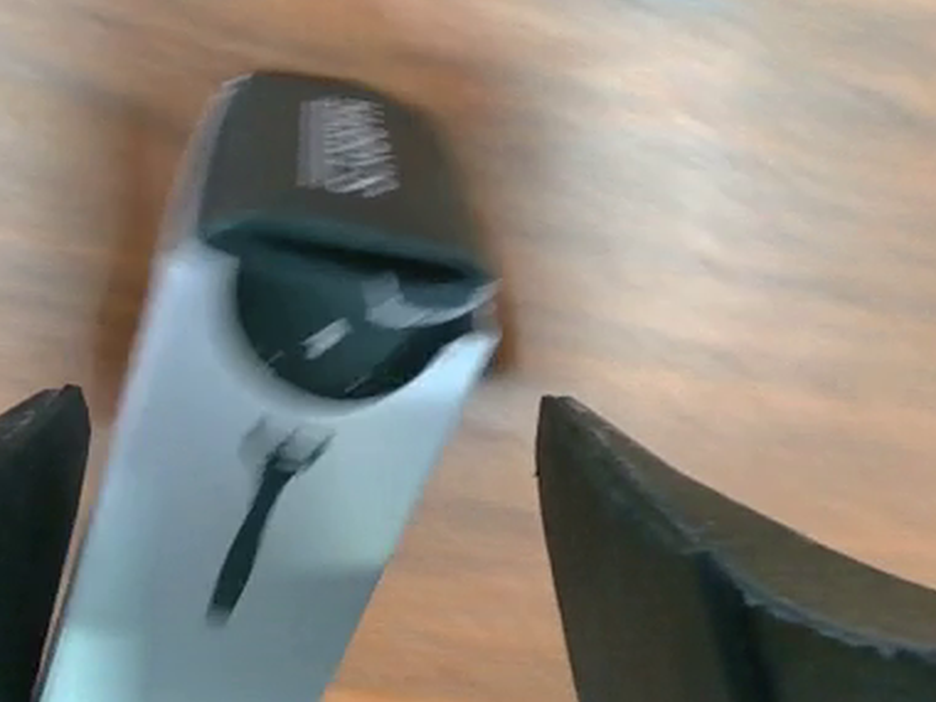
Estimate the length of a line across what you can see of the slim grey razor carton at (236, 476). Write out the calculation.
Real size ~ 3.5 cm
Edge pixels: (115, 443), (405, 523)
Size in the image = sqrt((405 - 115)**2 + (523 - 443)**2) = 301 px
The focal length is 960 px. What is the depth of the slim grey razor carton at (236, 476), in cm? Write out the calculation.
Depth = focal length * real size / size in the image = 960 * 3.5 / 301 = 11.2 cm
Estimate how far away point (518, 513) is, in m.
0.175
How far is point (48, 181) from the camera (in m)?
0.146
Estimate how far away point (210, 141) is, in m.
0.121
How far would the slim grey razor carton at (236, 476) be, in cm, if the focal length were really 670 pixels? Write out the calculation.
Depth = focal length * real size / size in the image = 670 * 3.5 / 301 = 7.8 cm
